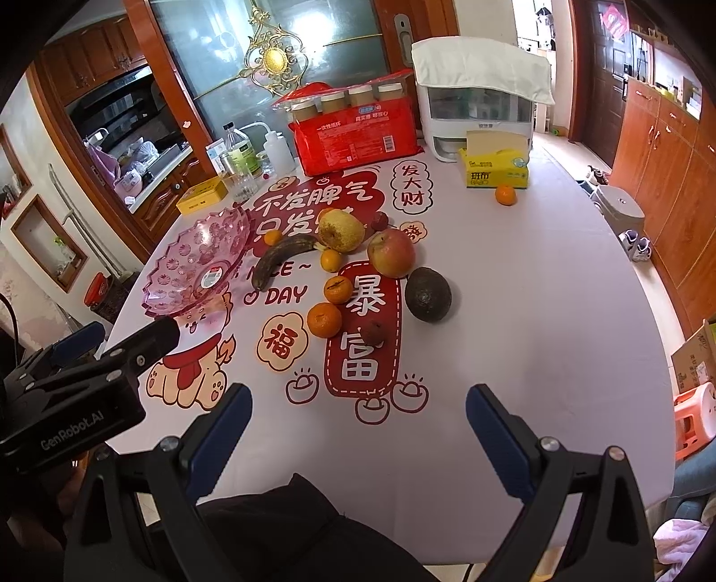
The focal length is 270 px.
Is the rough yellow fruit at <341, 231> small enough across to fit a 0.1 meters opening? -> yes
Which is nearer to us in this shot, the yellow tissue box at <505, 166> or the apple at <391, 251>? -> apple
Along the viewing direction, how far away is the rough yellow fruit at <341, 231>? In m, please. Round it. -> 0.39
